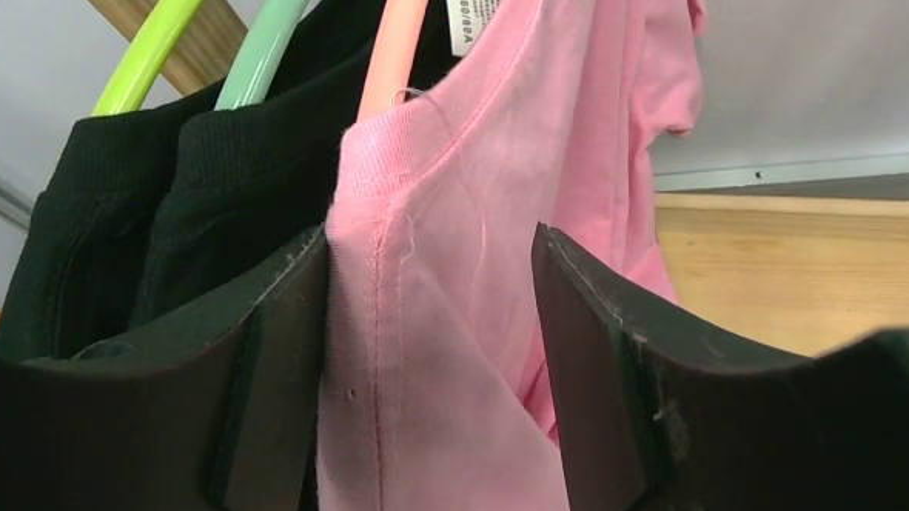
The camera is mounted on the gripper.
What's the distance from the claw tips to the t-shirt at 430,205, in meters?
0.013m
